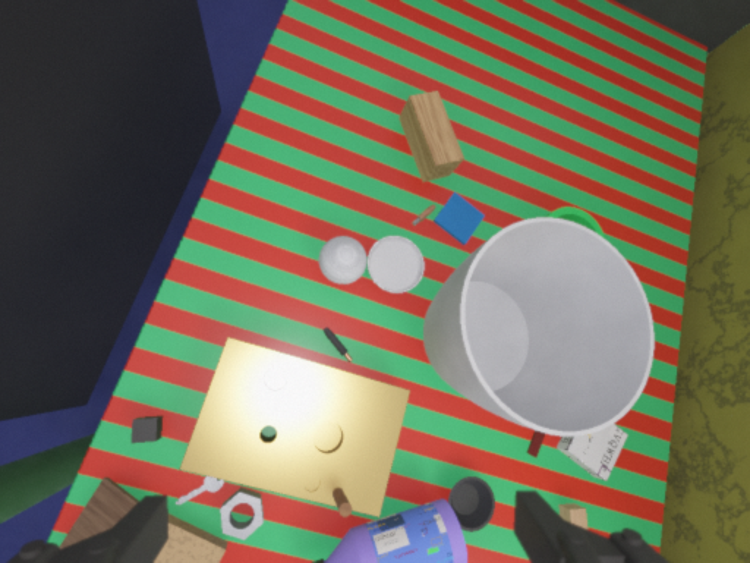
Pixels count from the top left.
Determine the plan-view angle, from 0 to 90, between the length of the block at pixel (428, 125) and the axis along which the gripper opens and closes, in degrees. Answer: 70
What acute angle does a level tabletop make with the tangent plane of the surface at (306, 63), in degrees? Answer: 0
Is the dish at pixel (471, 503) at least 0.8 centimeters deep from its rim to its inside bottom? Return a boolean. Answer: True
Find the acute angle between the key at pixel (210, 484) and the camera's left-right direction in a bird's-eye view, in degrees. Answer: 19
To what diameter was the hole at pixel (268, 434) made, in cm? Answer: 1.8
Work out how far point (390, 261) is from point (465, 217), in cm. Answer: 12.2
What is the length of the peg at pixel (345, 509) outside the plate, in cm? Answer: 5.0
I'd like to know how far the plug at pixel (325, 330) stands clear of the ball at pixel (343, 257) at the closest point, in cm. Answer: 5.2
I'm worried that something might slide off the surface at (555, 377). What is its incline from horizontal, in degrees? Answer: 80
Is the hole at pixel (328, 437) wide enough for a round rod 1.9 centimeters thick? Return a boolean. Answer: True
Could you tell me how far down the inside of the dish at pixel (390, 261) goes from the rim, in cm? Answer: 0.9
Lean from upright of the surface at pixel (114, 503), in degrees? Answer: 64
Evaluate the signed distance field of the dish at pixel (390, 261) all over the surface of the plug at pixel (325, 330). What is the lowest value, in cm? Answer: 7.7
